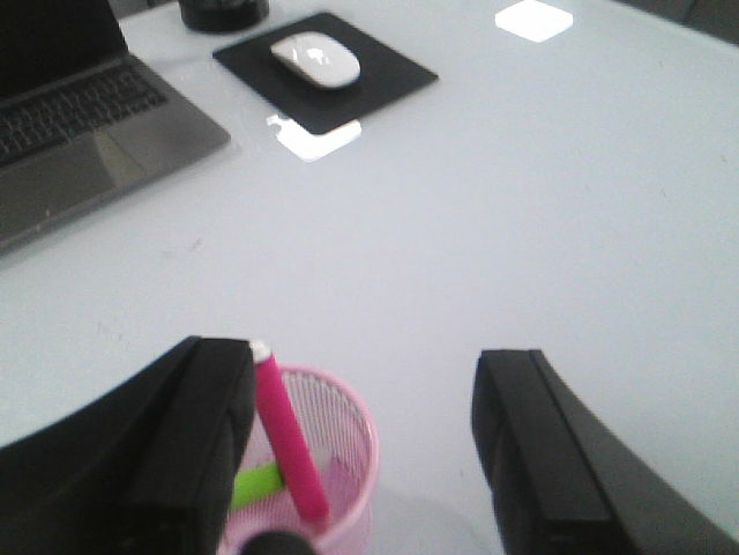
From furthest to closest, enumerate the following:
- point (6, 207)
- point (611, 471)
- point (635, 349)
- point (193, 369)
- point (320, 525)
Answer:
1. point (6, 207)
2. point (635, 349)
3. point (320, 525)
4. point (193, 369)
5. point (611, 471)

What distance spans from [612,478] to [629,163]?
478 mm

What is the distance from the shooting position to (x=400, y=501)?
32.5 cm

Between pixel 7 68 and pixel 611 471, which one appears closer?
pixel 611 471

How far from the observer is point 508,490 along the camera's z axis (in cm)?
9.1

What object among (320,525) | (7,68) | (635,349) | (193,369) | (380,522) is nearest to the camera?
(193,369)

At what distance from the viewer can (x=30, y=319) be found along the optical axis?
1.331 feet

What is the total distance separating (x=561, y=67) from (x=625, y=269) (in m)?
0.266

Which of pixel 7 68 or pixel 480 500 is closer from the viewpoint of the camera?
pixel 480 500

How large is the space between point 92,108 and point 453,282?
38.8 cm

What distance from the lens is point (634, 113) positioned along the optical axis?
0.544 metres

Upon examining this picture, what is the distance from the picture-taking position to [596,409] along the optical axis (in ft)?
1.172

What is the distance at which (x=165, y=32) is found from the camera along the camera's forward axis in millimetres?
657

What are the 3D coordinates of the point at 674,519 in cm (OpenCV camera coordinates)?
(3.7, 3.3, 7.0)

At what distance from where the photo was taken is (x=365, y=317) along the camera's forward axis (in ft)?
1.326

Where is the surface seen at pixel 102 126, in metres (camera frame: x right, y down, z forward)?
(-0.250, -0.117, 0.532)

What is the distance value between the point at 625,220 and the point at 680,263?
53 mm

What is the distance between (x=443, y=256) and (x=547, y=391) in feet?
1.125

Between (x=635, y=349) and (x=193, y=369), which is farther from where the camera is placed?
(x=635, y=349)

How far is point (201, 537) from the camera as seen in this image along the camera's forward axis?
8.0 cm

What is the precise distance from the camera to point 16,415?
36.0 centimetres

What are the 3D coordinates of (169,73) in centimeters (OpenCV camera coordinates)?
(-21.2, -18.8, 60.1)

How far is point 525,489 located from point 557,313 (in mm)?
339
